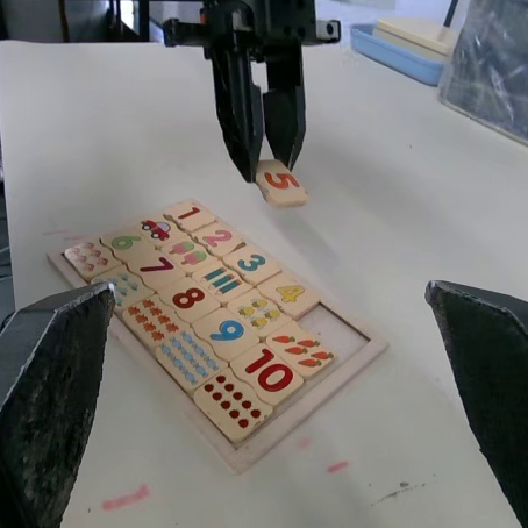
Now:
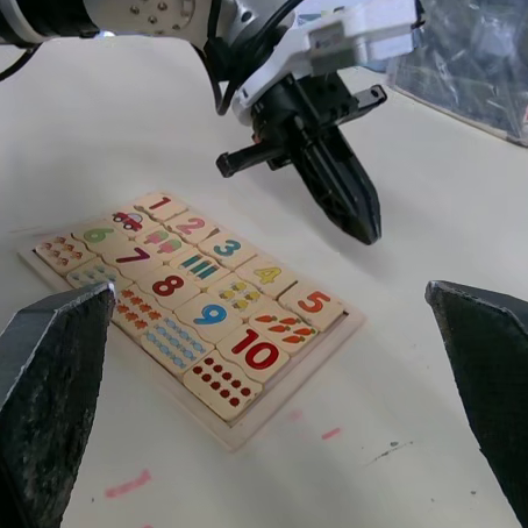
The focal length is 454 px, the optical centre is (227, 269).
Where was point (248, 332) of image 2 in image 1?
[264, 351]
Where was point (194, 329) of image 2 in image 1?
[210, 345]
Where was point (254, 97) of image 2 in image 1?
moved
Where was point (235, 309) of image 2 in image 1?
[253, 327]
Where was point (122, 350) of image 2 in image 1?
[137, 361]
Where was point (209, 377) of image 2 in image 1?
[220, 396]
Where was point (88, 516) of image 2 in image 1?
[85, 526]
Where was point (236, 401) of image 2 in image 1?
[245, 423]
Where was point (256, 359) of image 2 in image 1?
[269, 381]
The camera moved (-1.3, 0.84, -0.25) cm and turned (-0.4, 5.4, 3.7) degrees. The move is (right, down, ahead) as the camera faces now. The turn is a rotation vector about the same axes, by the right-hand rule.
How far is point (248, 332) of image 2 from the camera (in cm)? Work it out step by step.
Match in image 1: (264, 351)
Lens distortion: small
Corrected for the turn = (264, 351) rotated by (0.4, -5.4, -3.7) degrees = (226, 346)
Parallax in x = 226 - 248 = -22 px
Pixels from centre = 226 - 227 = -1 px
Depth = (focal length * move right - pixels from centre * move ahead) / parallax = (454 * (-1.3) - (-1) * (-0.25)) / (-22) = (-590.2 - 0.25) / (-22) = -590.45 / (-22) = 26.8 cm
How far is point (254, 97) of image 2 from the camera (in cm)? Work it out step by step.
Match in image 1: it moved, so can't triangulate
Depth by eye ~ 26.7 cm
